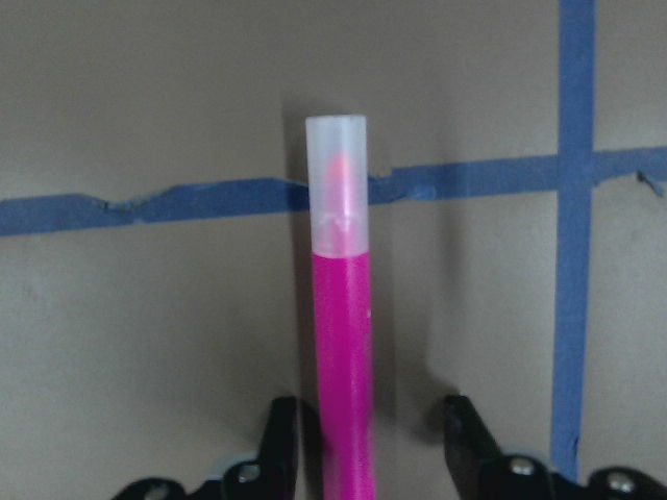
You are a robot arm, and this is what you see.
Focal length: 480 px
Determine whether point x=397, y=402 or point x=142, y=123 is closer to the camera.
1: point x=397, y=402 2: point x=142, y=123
2
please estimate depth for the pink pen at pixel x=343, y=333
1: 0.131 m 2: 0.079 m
1
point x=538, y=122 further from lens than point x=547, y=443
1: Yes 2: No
2
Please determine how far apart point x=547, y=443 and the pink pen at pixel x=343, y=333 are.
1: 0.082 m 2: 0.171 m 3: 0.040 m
1
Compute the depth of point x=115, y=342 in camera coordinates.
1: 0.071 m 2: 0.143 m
2
